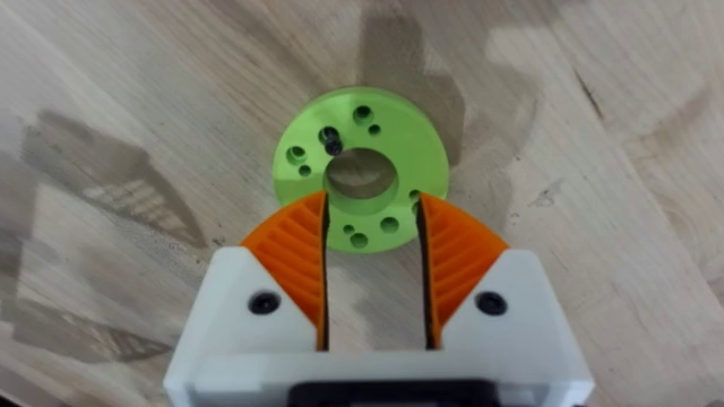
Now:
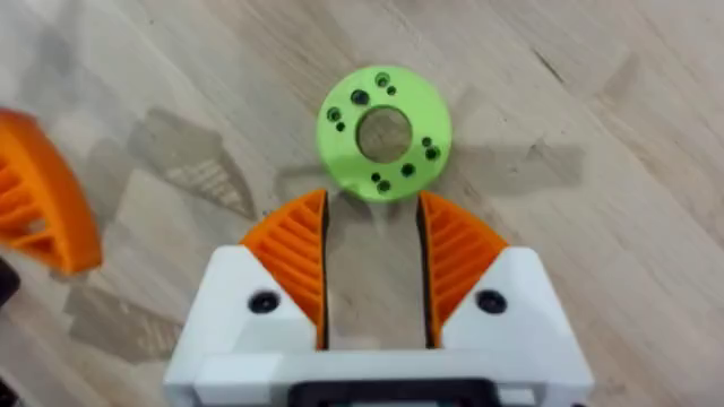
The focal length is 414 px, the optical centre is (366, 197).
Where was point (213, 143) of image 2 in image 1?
[137, 160]
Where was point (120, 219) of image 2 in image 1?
[38, 237]
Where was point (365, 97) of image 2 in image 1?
[339, 138]
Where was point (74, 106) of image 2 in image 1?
out of view
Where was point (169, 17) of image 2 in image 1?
out of view
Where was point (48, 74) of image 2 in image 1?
out of view
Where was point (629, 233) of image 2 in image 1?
[625, 283]
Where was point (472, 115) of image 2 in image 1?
[477, 151]
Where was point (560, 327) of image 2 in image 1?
on the gripper
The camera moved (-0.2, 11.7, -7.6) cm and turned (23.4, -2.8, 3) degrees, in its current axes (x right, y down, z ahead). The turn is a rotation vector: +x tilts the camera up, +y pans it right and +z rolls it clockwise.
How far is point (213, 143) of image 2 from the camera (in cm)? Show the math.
Match in image 1: (137, 160)
Lens distortion: small
Without the rotation = (137, 160) rotated by (-23.4, 2.8, -3) degrees = (154, 345)
Shift in y = 345 − 143 = 202 px
Pixels from centre = 345 − 197 = 148 px
Depth = (focal length × move down − pixels from centre × move ahead) ÷ shift = (414 × 11.7 − 148 × (-7.6)) ÷ 202 = (4843.8 − (-1124.8)) ÷ 202 = 5968.6 ÷ 202 = 29.5 cm
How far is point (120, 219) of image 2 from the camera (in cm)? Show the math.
Match in image 1: (38, 237)
Lens distortion: small
Without the rotation = (38, 237) rotated by (-23.4, 2.8, -3) degrees = (34, 440)
Shift in y = 440 − 219 = 221 px
Pixels from centre = 440 − 197 = 243 px
Depth = (focal length × move down − pixels from centre × move ahead) ÷ shift = (414 × 11.7 − 243 × (-7.6)) ÷ 221 = (4843.8 − (-1846.8)) ÷ 221 = 6690.6 ÷ 221 = 30.3 cm
